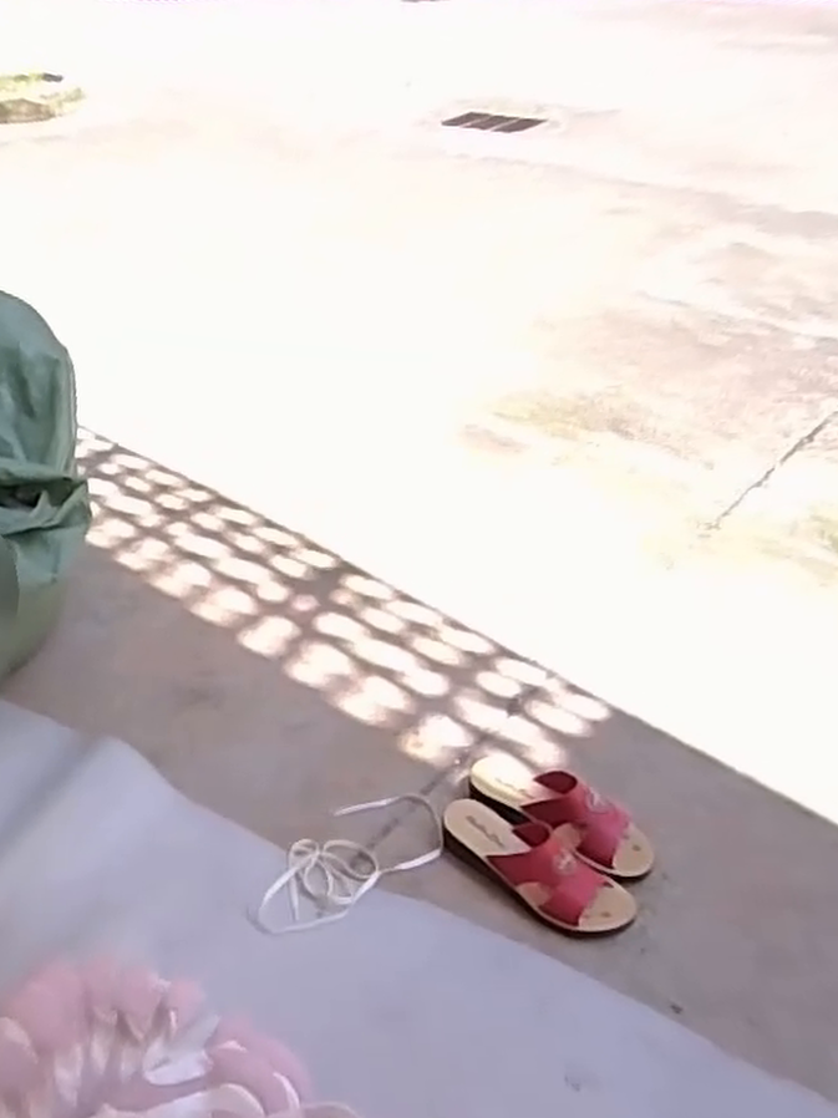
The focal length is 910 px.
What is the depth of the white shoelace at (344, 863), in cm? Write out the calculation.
Edges: (249, 919), (435, 805)
True size across the line of sight ≈ 26.8 cm
Apparent size = sqrt((435 - 249)^2 + (919 - 805)^2) = 218 px
Distance = focal length * true size / apparent size = 910 * 26.8 / 218 = 111.9 cm
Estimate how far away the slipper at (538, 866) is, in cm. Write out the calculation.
Edges: (455, 799), (622, 929)
True size across the line of sight ≈ 25.2 cm
Apparent size = sqrt((622 - 455)^2 + (929 - 799)^2) = 212 px
Distance = focal length * true size / apparent size = 910 * 25.2 / 212 = 108.2 cm
